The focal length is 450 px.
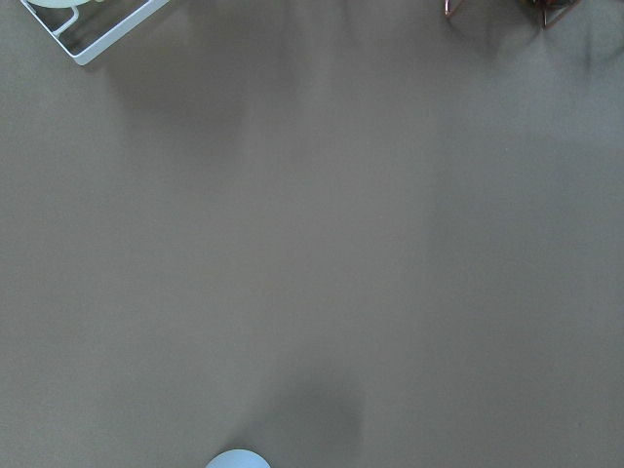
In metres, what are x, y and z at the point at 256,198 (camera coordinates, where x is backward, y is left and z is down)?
(-0.359, 0.044, -0.030)

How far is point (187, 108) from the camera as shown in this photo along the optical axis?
35.8cm

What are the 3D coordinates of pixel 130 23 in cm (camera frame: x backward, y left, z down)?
(-35.3, 14.2, -16.6)

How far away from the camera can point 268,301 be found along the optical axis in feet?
1.160

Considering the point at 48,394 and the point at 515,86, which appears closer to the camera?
the point at 48,394

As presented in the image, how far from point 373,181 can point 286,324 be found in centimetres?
13.4

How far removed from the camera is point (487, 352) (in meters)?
0.370

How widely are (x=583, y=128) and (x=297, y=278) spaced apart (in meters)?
0.282

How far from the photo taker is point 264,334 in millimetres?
351

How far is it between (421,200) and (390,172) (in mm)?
35

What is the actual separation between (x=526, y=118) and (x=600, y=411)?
255mm

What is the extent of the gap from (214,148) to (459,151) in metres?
0.202

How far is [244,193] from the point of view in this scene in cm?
35.8

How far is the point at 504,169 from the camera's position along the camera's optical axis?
1.260 feet

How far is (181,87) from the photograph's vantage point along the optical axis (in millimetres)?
359

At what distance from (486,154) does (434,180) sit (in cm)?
5.2

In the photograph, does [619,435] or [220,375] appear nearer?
[220,375]

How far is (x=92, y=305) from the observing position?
33.9 cm

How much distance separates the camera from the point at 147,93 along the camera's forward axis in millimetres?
355

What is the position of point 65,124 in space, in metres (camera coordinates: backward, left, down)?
(-0.346, 0.189, -0.086)

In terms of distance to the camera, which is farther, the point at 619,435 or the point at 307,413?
the point at 619,435
